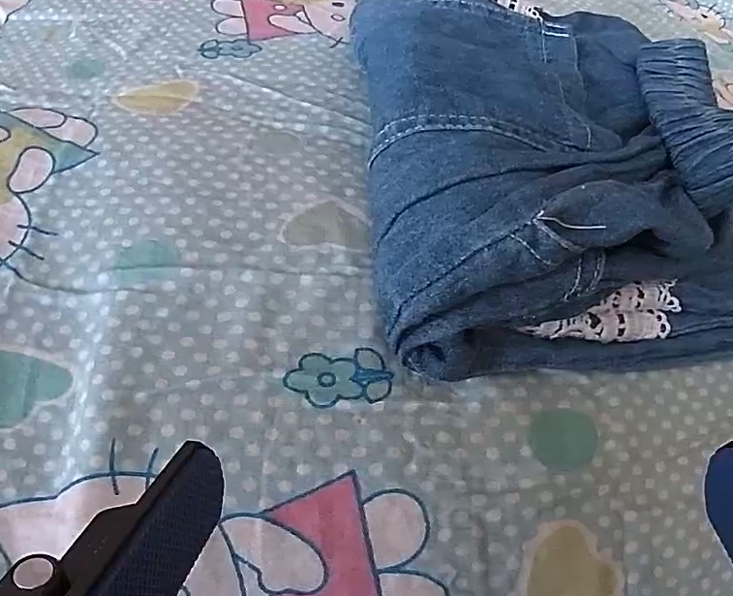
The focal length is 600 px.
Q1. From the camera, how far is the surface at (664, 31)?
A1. It's roughly 0.371 m from the lens.

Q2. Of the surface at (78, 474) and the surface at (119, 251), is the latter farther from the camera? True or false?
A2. true

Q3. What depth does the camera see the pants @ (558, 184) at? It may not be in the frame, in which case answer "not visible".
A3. 0.149 m.

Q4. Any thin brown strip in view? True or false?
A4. false

